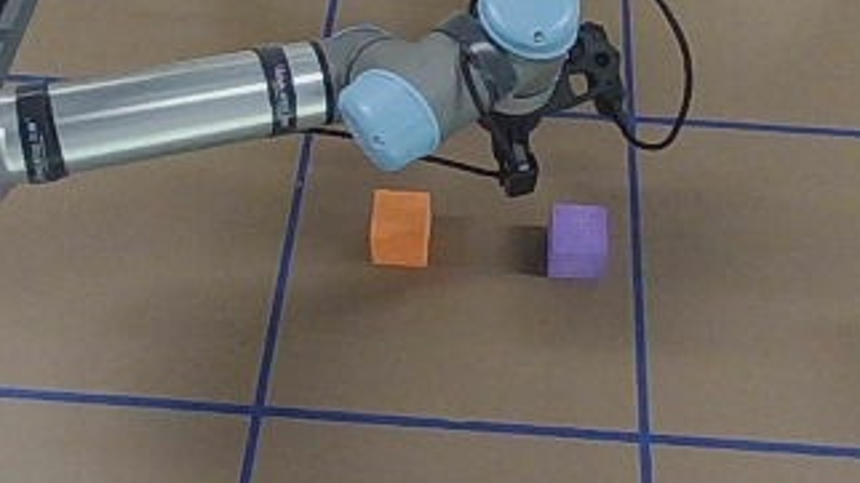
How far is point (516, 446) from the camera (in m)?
0.999
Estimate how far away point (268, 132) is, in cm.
82.1
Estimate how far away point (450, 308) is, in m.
1.086
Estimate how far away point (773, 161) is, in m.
1.197
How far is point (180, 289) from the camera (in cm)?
109.5
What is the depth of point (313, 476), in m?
0.980
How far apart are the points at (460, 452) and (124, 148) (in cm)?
46.5
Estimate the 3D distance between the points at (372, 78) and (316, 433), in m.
0.451
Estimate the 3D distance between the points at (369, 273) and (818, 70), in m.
0.638
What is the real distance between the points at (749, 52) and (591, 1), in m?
0.219
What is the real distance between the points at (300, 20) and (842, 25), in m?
0.728
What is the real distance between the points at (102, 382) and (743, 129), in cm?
80.0
